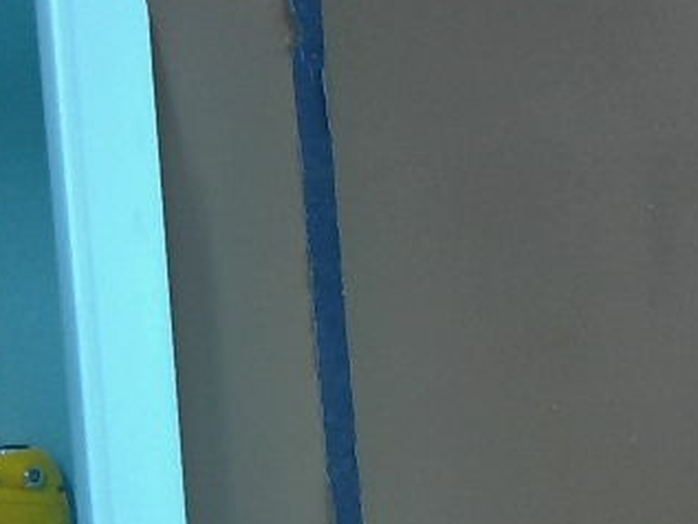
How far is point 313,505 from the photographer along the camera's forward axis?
0.32 meters

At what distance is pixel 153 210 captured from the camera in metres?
0.31

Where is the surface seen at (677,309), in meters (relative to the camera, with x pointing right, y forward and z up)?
(0.103, 0.311, -0.015)

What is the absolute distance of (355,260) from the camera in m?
0.32

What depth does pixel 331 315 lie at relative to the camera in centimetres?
32.1

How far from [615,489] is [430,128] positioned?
0.13m

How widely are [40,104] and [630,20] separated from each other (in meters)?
0.18

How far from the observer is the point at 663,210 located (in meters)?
0.31

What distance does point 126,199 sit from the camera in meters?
0.28

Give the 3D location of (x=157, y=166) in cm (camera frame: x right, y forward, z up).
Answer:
(-5.7, 31.9, 2.9)

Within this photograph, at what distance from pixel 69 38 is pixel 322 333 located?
0.12 metres

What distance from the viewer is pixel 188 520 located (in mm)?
327

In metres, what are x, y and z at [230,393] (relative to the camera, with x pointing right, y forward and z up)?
(-0.037, 0.324, -0.041)

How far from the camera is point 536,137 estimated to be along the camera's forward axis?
12.31 inches

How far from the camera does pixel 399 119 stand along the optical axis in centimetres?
31.6

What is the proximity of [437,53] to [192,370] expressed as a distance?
124 millimetres

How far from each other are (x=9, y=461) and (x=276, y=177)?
116 millimetres

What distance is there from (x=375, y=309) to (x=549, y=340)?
0.06 meters
